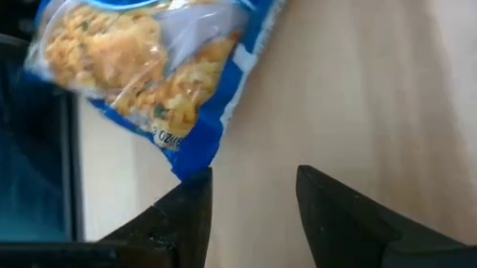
Is it an upward or downward move in the gripper's image to point at the blue soy sauce packet near (x=157, y=17)?

Up

Left or right of the gripper: the blue soy sauce packet near (x=157, y=17)?

Left

How far is it, along the gripper's heading, from the fingertips to the blue soy sauce packet near (x=157, y=17)?

Approx. 20 mm

